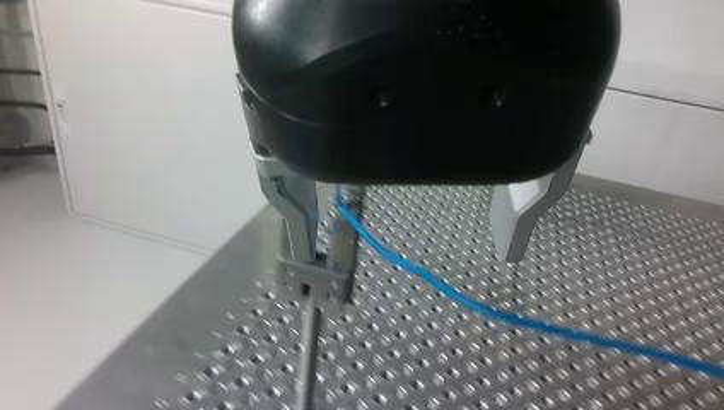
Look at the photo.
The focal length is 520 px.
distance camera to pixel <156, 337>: 0.337 m
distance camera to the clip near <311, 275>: 0.216 m
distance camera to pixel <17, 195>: 1.679 m
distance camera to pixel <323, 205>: 0.523 m
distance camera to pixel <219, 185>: 1.419 m
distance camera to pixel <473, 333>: 0.382 m
